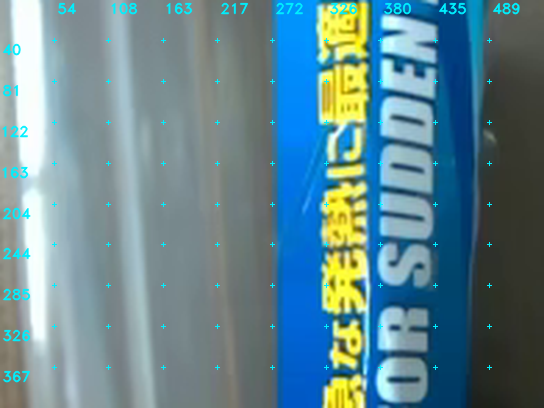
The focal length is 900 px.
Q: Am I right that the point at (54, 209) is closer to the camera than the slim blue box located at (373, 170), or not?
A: Nope.
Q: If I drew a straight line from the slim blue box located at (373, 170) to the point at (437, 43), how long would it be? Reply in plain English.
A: The distance separating the slim blue box located at (373, 170) and the point at (437, 43) is roughly 1.3 centimeters.
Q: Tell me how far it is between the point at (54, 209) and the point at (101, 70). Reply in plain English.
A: The segment joining the point at (54, 209) and the point at (101, 70) has a length of 3.3 centimeters.
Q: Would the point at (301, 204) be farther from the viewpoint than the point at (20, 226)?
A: Nope.
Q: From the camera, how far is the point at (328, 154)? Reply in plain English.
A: The point at (328, 154) lies at roughly 8.1 centimeters from the camera.
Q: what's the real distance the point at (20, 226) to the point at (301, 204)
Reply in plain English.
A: Measured point to point, the point at (20, 226) and the point at (301, 204) are 13.6 centimeters apart.
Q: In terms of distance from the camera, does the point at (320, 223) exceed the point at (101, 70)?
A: Nope.
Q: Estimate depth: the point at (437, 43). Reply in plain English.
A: The distance between the camera and the point at (437, 43) comes out to 8.0 centimeters.
